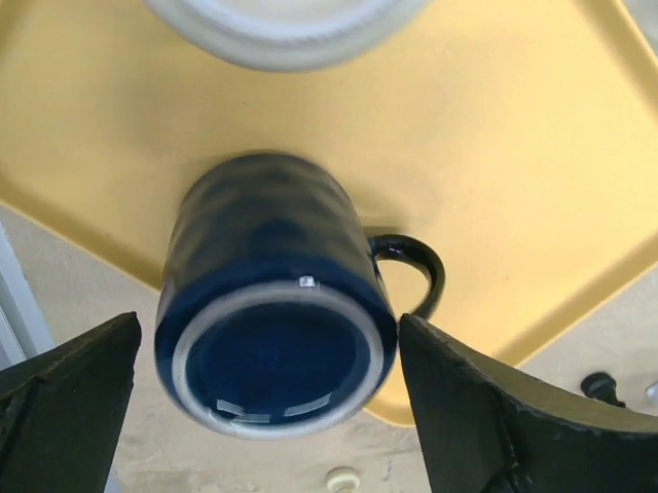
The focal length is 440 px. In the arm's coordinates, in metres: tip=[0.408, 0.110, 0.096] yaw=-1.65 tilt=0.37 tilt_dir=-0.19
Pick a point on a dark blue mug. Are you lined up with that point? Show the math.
Dark blue mug: at (278, 328)
Spot straight below the gripper: (268, 322)
Offset right in the picture ≈ 0.002 m
Offset up in the picture ≈ 0.008 m
Picture right, in the arm's axes = (cos(yaw), sin(yaw)) = (cos(-1.65), sin(-1.65)) = (-0.079, -0.997)
Picture up, in the arm's axes = (-sin(yaw), cos(yaw)) = (0.997, -0.079)
Move = offset right · picture right + offset up · picture up = 0.002 · (-0.079, -0.997) + 0.008 · (0.997, -0.079) = (0.008, -0.003) m
Goal = tip + move = (0.408, 0.110) + (0.008, -0.003) = (0.416, 0.107) m
Distance to move = √(0.008² + (-0.003)²) = 0.009 m
Lined up (within 0.02 m)? 0.009 < 0.02, so yes
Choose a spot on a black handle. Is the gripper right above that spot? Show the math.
Black handle: at (393, 247)
Spot straight below the gripper: (268, 322)
Offset right in the picture ≈ 0.061 m
Offset up in the picture ≈ -0.008 m, after correcting for the viewing angle (in raw pixels, the point is above the landing spot)
Picture right, in the arm's axes = (cos(yaw), sin(yaw)) = (cos(-1.65), sin(-1.65)) = (-0.079, -0.997)
Picture up, in the arm's axes = (-sin(yaw), cos(yaw)) = (0.997, -0.079)
Move = offset right · picture right + offset up · picture up = 0.061 · (-0.079, -0.997) + (-0.008) · (0.997, -0.079) = (-0.013, -0.060) m
Goal = tip + move = (0.408, 0.110) + (-0.013, -0.060) = (0.395, 0.050) m
Distance to move = √((-0.013)² + (-0.060)²) = 0.061 m
Lined up (within 0.02 m)? 0.061 ≥ 0.02, so no
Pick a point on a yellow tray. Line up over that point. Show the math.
Yellow tray: at (505, 136)
Spot straight below the gripper: (268, 322)
Offset right in the picture ≈ 0.109 m
Offset up in the picture ≈ 0.045 m
Picture right, in the arm's axes = (cos(yaw), sin(yaw)) = (cos(-1.65), sin(-1.65)) = (-0.079, -0.997)
Picture up, in the arm's axes = (-sin(yaw), cos(yaw)) = (0.997, -0.079)
Move = offset right · picture right + offset up · picture up = 0.109 · (-0.079, -0.997) + 0.045 · (0.997, -0.079) = (0.036, -0.112) m
Goal = tip + move = (0.408, 0.110) + (0.036, -0.112) = (0.444, -0.002) m
Distance to move = √(0.036² + (-0.112)²) = 0.118 m
Lined up already (within 0.02 m)? 0.118 ≥ 0.02, so no
